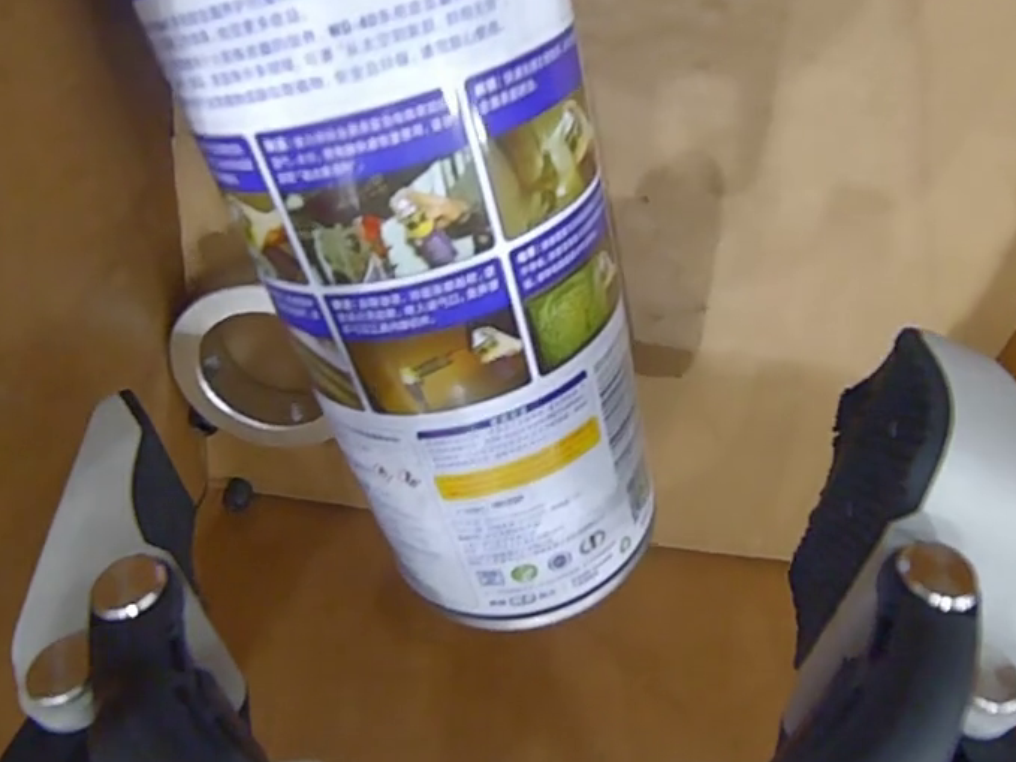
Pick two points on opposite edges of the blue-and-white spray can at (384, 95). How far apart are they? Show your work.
Actual span ≈ 5.6 cm
Opposite edges: (190, 131), (580, 59)
Span in pixels = √((580 - 190)² + (131 - 59)²) = 397 px
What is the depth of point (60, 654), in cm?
7.9
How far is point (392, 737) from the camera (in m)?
0.172
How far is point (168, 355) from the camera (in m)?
0.170
